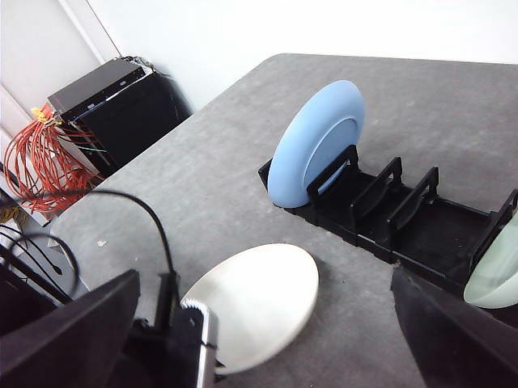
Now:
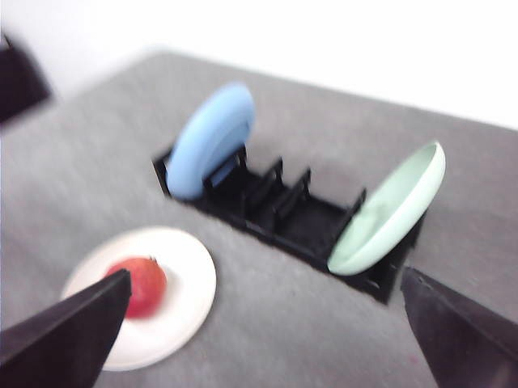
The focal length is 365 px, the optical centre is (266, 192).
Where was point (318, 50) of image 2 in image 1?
[447, 20]
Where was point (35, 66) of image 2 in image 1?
[174, 89]
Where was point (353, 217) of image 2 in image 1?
[501, 227]
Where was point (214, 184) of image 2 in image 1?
[321, 189]
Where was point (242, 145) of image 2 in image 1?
[351, 145]
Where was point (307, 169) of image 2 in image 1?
[434, 169]
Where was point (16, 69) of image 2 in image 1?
[160, 93]
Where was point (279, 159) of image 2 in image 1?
[397, 159]
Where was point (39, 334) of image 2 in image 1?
on the gripper
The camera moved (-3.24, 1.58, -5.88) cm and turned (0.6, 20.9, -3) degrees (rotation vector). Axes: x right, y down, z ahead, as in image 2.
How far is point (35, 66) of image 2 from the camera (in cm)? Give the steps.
In image 1: (174, 89)
Lens distortion: small
Without the rotation = (174, 89) rotated by (-0.6, -20.9, 3) degrees = (18, 66)
Disparity in x = 18 − 35 = -17 px
Pixels from centre = 18 − 266 = -248 px
Depth = (focal length × move right − pixels from centre × move ahead) ÷ disparity = (365 × (-3.24) − (-248) × (-5.88)) ÷ (-17) = (-1182.6 − 1458.24) ÷ (-17) = -2640.84 ÷ (-17) = 155.3 cm
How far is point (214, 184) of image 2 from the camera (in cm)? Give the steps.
In image 1: (321, 189)
Lens distortion: small
Without the rotation = (321, 189) rotated by (-0.6, -20.9, 3) degrees = (186, 192)
Disparity in x = 186 − 214 = -28 px
Pixels from centre = 186 − 266 = -80 px
Depth = (focal length × move right − pixels from centre × move ahead) ÷ disparity = (365 × (-3.24) − (-80) × (-5.88)) ÷ (-28) = (-1182.6 − 470.4) ÷ (-28) = -1653 ÷ (-28) = 59.0 cm
